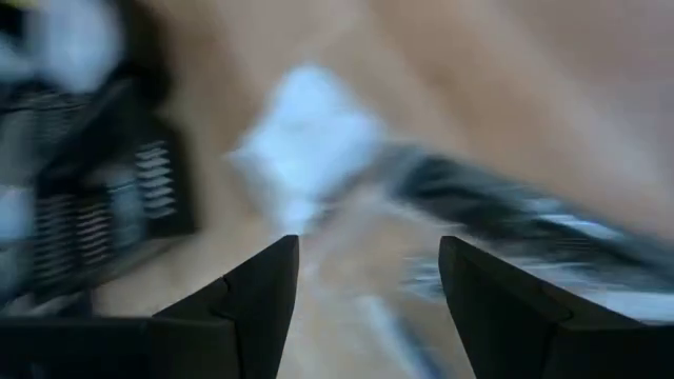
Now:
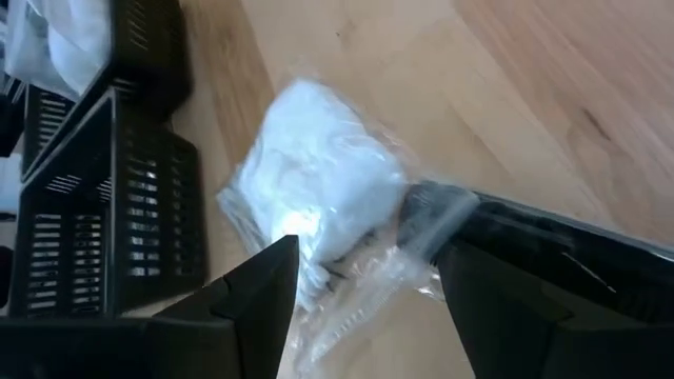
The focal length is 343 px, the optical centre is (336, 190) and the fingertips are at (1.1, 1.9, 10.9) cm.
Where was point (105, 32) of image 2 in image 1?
[115, 40]
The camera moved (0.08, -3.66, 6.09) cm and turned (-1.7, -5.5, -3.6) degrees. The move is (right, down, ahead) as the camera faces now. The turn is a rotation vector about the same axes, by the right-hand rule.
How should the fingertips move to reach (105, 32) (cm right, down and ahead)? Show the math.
In image 1: (115, 40)
Lens distortion: small
Corrected for the turn = (115, 40) rotated by (1.7, 5.5, 3.6) degrees = (166, 24)
Disparity in x = 166 - 105 = 61 px
Pixels from centre = 166 - 336 = -170 px
Depth = (focal length × move right - pixels from centre × move ahead) / disparity = (343 × 0.08 - (-170) × 6.09) / 61 = (27.44 - (-1035.3)) / 61 = 1062.74 / 61 = 17.4 cm
Right of the camera ≈ -11.8 cm
Down from the camera ≈ -8.2 cm
Offset = (right, down, depth) - fingertips = (-11.8, -8.2, 17.4) - (1.1, 1.9, 10.9) = (-12.9, -10.1, 6.5) cm
Would closing now pinch that exact spot? no
